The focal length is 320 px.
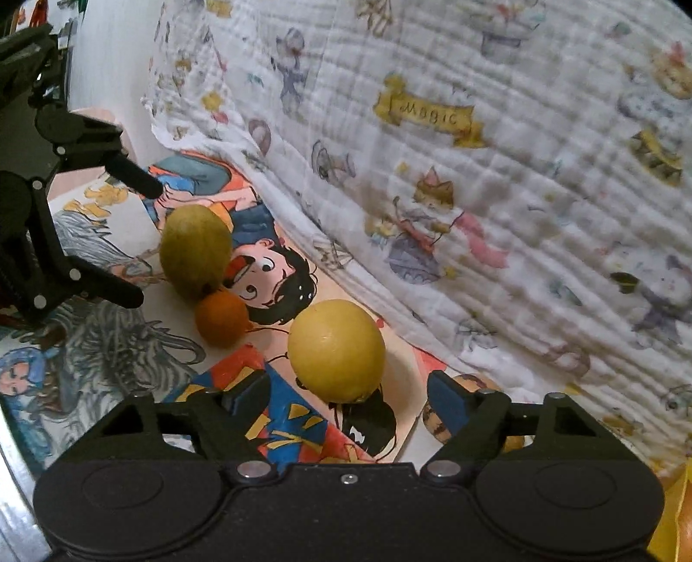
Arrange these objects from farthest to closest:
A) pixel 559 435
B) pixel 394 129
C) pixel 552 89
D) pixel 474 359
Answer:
pixel 474 359, pixel 394 129, pixel 552 89, pixel 559 435

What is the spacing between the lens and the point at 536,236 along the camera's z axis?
16.1 centimetres

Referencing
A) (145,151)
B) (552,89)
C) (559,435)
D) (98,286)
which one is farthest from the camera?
(145,151)

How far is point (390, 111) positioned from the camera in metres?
0.175

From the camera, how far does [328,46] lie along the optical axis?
17.6 cm

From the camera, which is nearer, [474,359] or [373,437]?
[373,437]

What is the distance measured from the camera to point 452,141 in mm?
164

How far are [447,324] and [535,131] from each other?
0.469 feet

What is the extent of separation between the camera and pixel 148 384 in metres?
0.158

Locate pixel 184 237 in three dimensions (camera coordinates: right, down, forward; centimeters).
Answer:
(-10.7, -3.9, 18.8)

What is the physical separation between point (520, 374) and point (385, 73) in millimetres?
225

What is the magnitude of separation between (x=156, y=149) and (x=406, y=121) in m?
0.547

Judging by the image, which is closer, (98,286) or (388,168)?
(98,286)

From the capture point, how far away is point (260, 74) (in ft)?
0.774

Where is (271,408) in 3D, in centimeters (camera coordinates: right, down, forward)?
(-4.5, 6.4, 17.6)

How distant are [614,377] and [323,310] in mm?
201

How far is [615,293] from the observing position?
142 mm

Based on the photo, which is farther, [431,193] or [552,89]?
[431,193]

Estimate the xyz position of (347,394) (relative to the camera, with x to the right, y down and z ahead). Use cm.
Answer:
(-0.1, 5.3, 17.2)

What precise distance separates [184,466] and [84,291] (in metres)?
0.141

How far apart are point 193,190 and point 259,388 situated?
24.3cm

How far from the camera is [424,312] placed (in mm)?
228

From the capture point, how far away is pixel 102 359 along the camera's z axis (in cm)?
15.4
